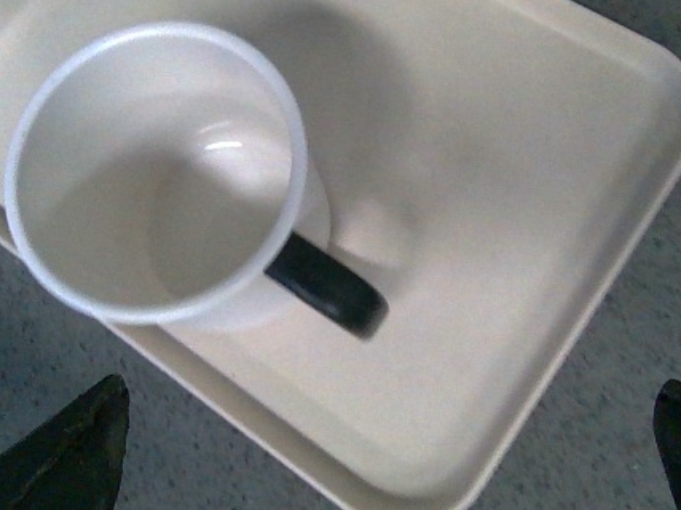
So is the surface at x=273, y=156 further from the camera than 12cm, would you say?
yes
